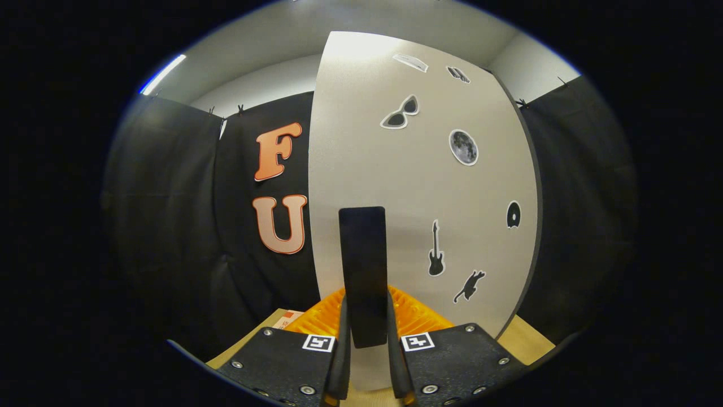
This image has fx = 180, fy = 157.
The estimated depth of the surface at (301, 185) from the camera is 69.3cm.
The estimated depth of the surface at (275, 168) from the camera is 70.1cm.
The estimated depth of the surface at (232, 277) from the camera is 72.2cm.
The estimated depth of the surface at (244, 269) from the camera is 74.1cm.
